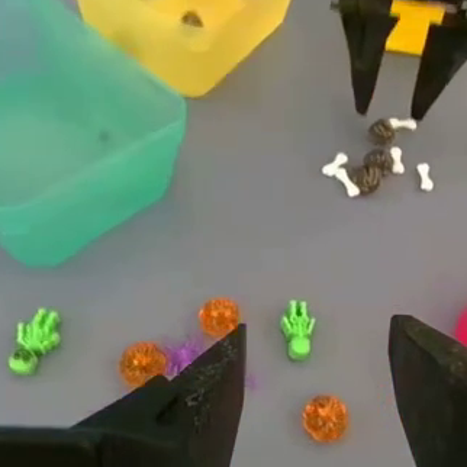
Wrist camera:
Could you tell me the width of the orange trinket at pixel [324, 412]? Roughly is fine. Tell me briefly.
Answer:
To grasp the orange trinket at pixel [324, 412], the gripper must open about 2cm.
